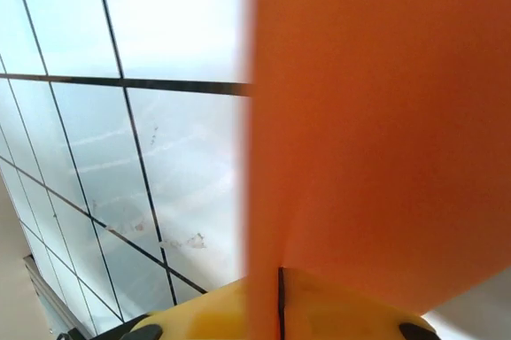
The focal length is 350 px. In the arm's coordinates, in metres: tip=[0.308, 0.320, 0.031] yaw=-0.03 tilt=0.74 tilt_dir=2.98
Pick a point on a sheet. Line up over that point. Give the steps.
Sheet: at (396, 102)
Spot straight below the gripper: (318, 256)
Offset right in the image ≈ 0.018 m
Offset up in the image ≈ 0.049 m
Image right, in the arm's axes = (cos(yaw), sin(yaw)) = (cos(-0.03), sin(-0.03)) = (1.000, -0.030)
Image up, in the arm's axes = (-sin(yaw), cos(yaw)) = (0.030, 1.000)
Move = offset right × image right + offset up × image up = 0.018 × (1.000, -0.030) + 0.049 × (0.030, 1.000) = (0.019, 0.048) m
Target = tip + move = (0.308, 0.320) + (0.019, 0.048) = (0.327, 0.368) m
Distance to move = √(0.019² + 0.048²) = 0.052 m
Already lined up (within 0.02 m)? 0.052 ≥ 0.02, so no
